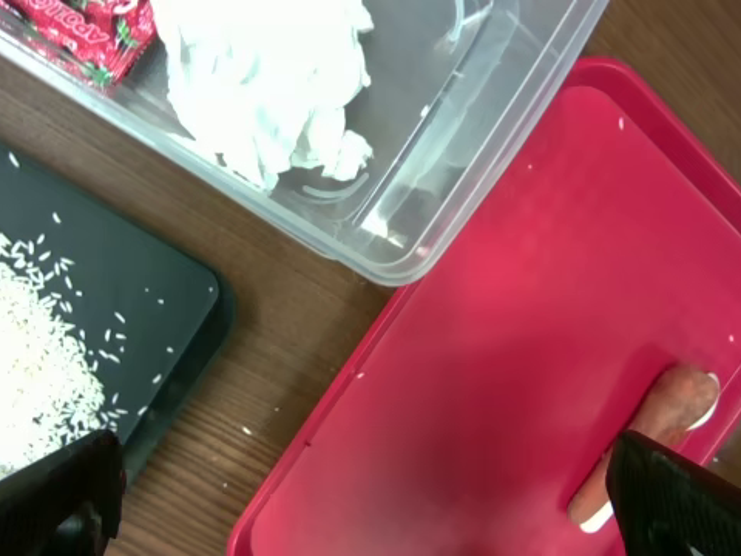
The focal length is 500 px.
<question>Could you work out how far sideways the hand must move to line up with the black tray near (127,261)? In millimetres, please. Return JSON. Use signs: + is right.</question>
<answer>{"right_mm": -131}</answer>
<question>In gripper-forward terms, how far away is the black tray from the tips? In millimetres, please. Return JSON.</question>
<answer>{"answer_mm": 176}</answer>
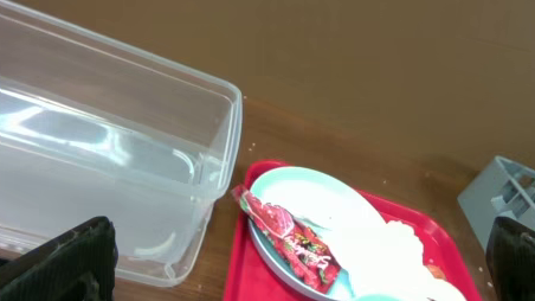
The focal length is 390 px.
<question>Could you work out how far sideways the hand must move to line up with the red tray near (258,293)? In millimetres, please. Return JSON. Positive means right.</question>
<answer>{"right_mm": -41}</answer>
<question>In gripper-forward terms, how far away is the red tray from the tips? In millimetres, please. Return JSON.</question>
<answer>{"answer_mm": 160}</answer>
